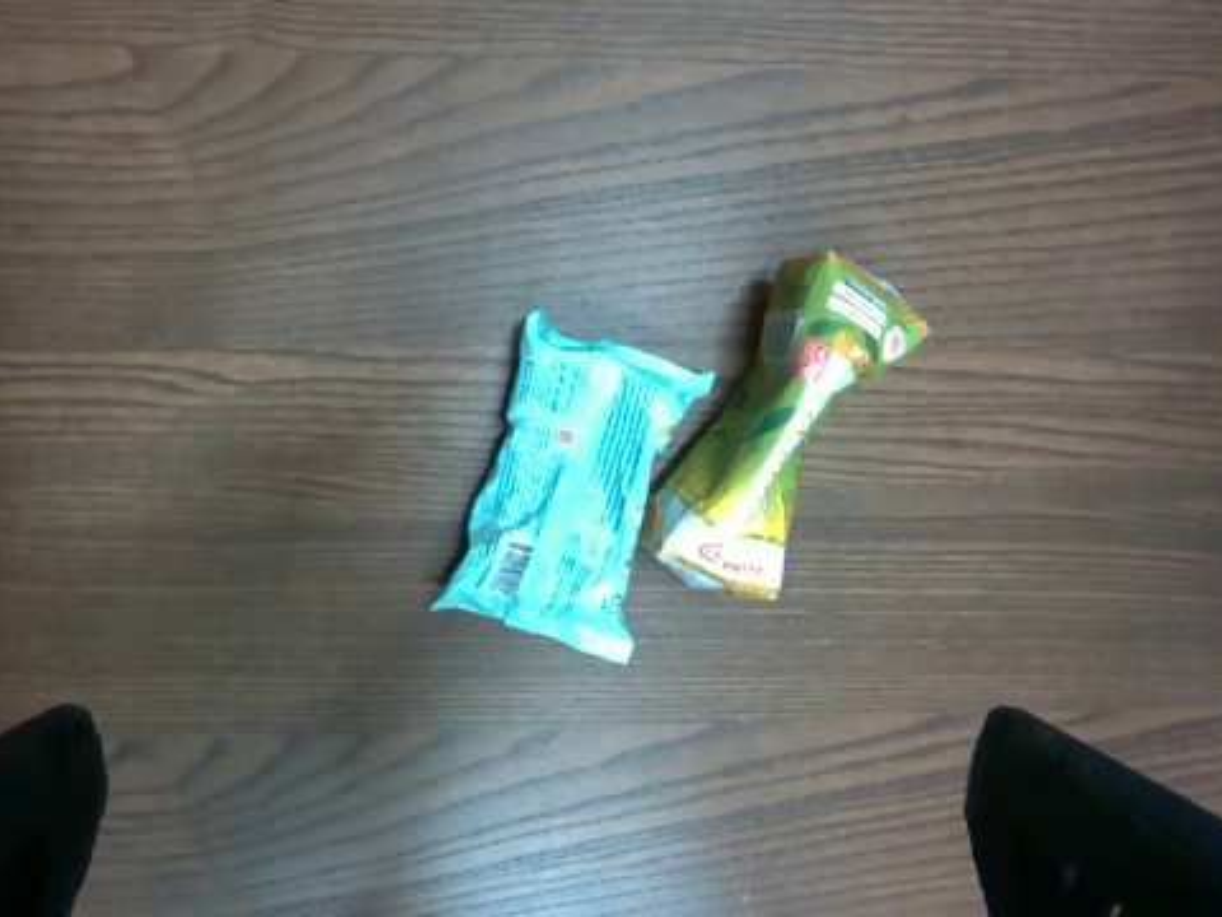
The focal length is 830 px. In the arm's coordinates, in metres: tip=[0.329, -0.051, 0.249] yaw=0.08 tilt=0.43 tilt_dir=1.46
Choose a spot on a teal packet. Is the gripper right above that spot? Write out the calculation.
Teal packet: pixel (602, 398)
Spot straight below the gripper: (467, 525)
Gap right in the picture ≈ 0.052 m
Gap up in the picture ≈ 0.052 m
Picture right, in the arm's axes = (cos(yaw), sin(yaw)) = (cos(0.08), sin(0.08)) = (0.997, 0.080)
Picture up, in the arm's axes = (-sin(yaw), cos(yaw)) = (-0.080, 0.997)
Move = gap right · picture right + gap up · picture up = 0.052 · (0.997, 0.080) + 0.052 · (-0.080, 0.997) = (0.048, 0.056) m
Goal = tip + move = (0.329, -0.051) + (0.048, 0.056) = (0.377, 0.005) m
Length of the move = √(0.048² + 0.056²) = 0.074 m
Lined up (within 0.02 m)? 0.074 ≥ 0.02, so no
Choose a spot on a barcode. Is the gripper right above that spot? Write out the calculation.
Barcode: pixel (515, 559)
Spot straight below the gripper: (467, 525)
Gap right in the picture ≈ 0.019 m
Gap up in the picture ≈ -0.012 m
Picture right, in the arm's axes = (cos(yaw), sin(yaw)) = (cos(0.08), sin(0.08)) = (0.997, 0.080)
Picture up, in the arm's axes = (-sin(yaw), cos(yaw)) = (-0.080, 0.997)
Move = gap right · picture right + gap up · picture up = 0.019 · (0.997, 0.080) + (-0.012) · (-0.080, 0.997) = (0.020, -0.010) m
Goal = tip + move = (0.329, -0.051) + (0.020, -0.010) = (0.349, -0.061) m
Length of the move = √(0.020² + (-0.010)²) = 0.022 m
Lined up (within 0.02 m)? 0.022 ≥ 0.02, so no
